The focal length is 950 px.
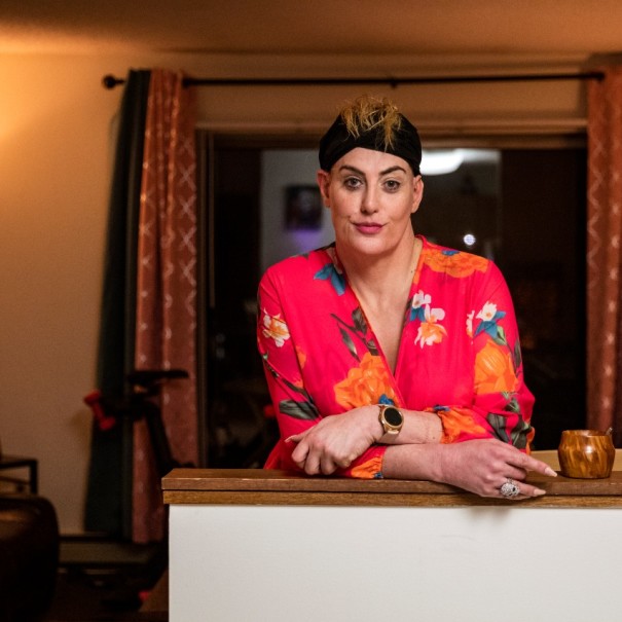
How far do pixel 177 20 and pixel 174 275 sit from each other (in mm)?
1192

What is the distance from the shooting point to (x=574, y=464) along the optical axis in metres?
1.25

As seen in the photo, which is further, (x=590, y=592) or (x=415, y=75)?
(x=415, y=75)

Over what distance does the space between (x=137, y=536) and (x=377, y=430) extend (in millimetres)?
3521

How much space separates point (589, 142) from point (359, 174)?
352cm

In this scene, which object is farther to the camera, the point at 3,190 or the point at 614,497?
the point at 3,190

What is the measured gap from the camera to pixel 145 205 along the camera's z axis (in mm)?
4574

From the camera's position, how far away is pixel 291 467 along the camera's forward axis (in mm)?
1439

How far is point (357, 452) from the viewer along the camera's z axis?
129 cm

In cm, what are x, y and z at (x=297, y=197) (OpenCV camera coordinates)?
(-7, -60, 498)

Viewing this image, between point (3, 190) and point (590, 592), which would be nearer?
point (590, 592)

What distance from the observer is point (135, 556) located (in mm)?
4848

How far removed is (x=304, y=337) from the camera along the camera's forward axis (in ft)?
4.92

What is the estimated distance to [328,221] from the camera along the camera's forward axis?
4980mm

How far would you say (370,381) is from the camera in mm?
1471

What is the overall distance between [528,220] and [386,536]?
4022 mm

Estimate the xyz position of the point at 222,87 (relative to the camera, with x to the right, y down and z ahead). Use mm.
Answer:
(-452, -1140, 4836)

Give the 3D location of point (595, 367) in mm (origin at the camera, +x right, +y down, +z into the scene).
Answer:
(1405, 279, 4672)

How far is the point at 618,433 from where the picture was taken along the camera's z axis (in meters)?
4.66

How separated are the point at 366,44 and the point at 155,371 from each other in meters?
1.88

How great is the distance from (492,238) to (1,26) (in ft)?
8.62
